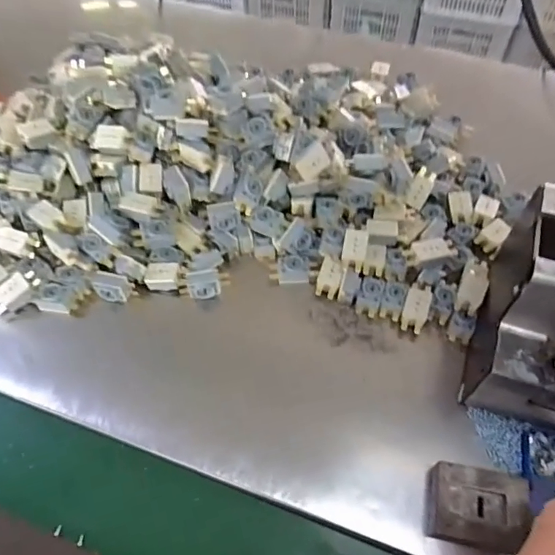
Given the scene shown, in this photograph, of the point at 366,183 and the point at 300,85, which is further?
the point at 300,85

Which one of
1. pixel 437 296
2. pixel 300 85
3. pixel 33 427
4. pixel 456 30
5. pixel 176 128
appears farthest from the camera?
pixel 456 30

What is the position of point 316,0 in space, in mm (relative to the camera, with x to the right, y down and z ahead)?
(191, -1302, 2430)

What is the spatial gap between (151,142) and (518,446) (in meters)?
0.547

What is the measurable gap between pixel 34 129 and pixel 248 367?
445 millimetres

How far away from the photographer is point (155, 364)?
855 mm

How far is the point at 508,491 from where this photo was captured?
0.374 meters

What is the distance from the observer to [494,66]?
2.652 ft

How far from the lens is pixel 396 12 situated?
2.309 meters

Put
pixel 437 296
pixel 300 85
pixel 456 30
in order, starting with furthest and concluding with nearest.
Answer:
pixel 456 30 > pixel 300 85 > pixel 437 296

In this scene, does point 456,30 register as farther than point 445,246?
Yes

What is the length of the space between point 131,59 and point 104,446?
1.776ft

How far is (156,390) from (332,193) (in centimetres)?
50.9

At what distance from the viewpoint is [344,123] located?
645 millimetres

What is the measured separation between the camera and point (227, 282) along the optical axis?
0.545 meters

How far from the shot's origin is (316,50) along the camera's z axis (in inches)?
36.31

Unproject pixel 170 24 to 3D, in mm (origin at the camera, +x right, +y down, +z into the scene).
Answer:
(-227, -524, 1068)

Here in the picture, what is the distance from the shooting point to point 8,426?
1.507ft

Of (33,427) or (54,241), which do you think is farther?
(54,241)

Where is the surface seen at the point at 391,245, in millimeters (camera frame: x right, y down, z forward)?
(144, -35, 584)

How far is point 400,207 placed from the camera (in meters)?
0.592

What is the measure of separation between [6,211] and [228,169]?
0.949ft

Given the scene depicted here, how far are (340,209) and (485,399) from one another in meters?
0.293
